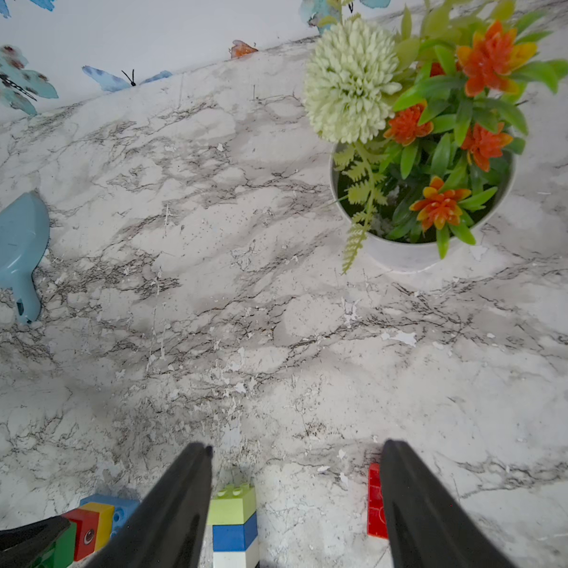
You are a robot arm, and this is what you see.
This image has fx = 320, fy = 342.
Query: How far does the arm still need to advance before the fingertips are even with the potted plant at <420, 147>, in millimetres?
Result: 164 millimetres
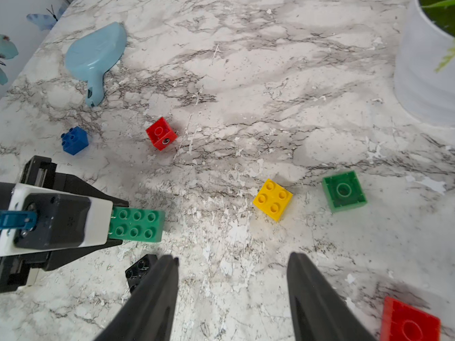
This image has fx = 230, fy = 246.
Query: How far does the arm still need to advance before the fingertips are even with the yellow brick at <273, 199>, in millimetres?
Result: 130 millimetres
